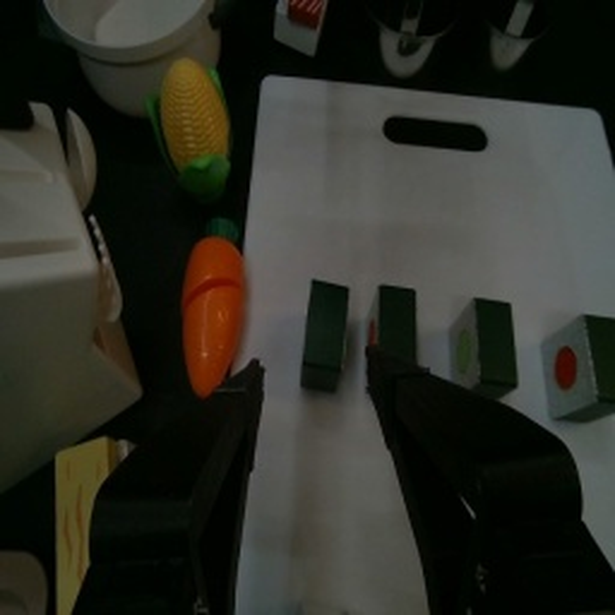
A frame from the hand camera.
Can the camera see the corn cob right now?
Yep.
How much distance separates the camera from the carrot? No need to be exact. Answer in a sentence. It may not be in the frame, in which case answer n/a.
Seen from the camera, the carrot lies at a depth of 22 cm.
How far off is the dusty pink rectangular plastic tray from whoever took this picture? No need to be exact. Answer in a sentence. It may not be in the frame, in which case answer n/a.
n/a
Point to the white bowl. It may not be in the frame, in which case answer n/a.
(133, 25)
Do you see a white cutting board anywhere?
Yep.
